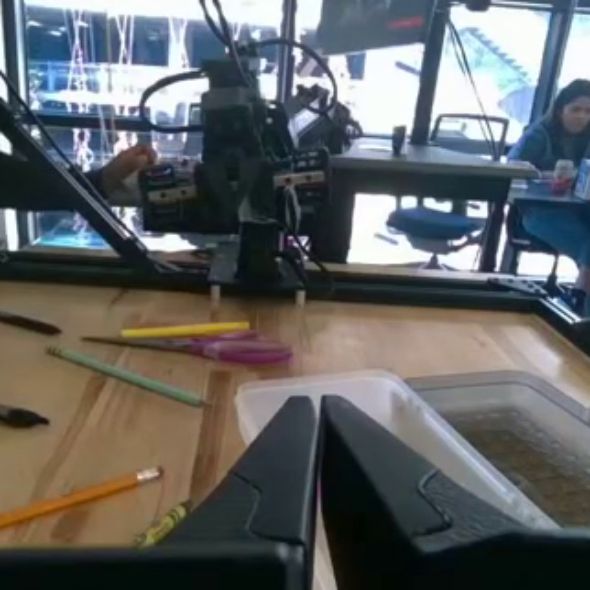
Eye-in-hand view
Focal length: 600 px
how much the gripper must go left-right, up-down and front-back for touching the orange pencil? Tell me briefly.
You'd move 16.0 cm left, 17.4 cm down and 18.3 cm forward.
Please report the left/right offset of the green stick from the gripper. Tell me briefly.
Just about 12.9 cm left.
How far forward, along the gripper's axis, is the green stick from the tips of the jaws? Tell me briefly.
Approx. 37.2 cm.
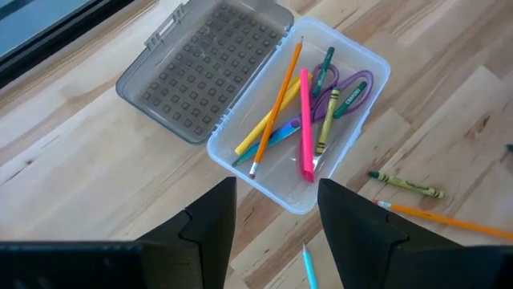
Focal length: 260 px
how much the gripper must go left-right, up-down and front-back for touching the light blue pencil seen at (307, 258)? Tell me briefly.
You'd move 4.3 cm right, 15.8 cm down and 13.0 cm forward.
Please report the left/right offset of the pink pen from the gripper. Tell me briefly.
Just about 4.6 cm right.
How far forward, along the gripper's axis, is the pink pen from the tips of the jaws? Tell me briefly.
Approx. 19.0 cm.
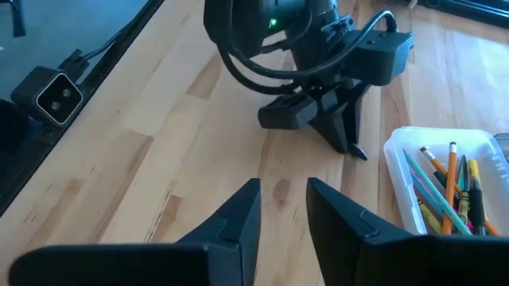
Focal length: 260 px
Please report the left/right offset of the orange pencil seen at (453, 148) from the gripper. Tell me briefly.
Just about 22.9 cm right.
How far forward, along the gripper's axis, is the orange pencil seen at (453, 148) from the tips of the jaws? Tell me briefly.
Approx. 19.8 cm.
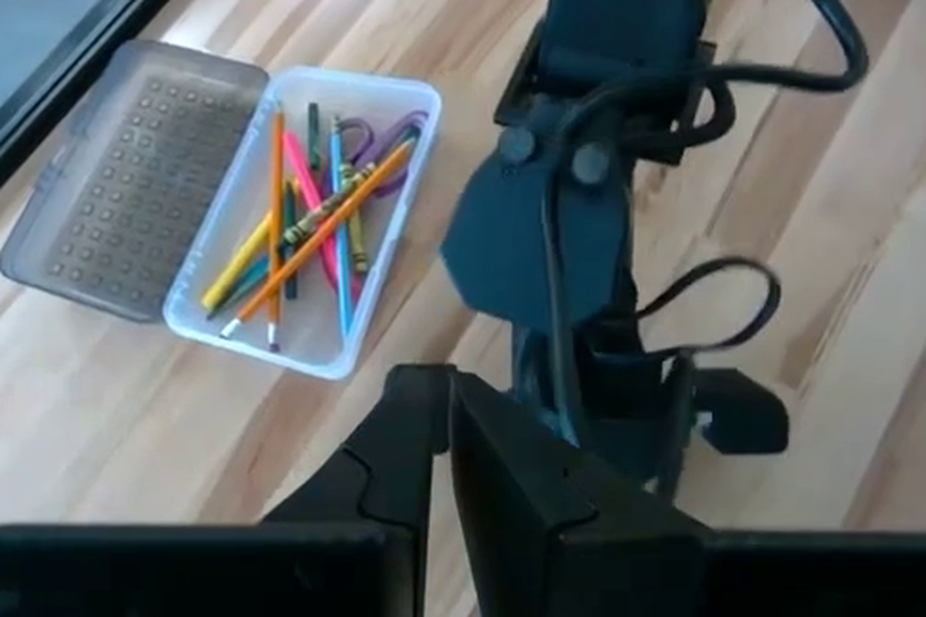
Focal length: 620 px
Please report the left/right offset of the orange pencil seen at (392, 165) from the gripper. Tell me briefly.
Just about 1.0 cm left.
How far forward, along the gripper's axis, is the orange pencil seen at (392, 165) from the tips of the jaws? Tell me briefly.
Approx. 33.7 cm.
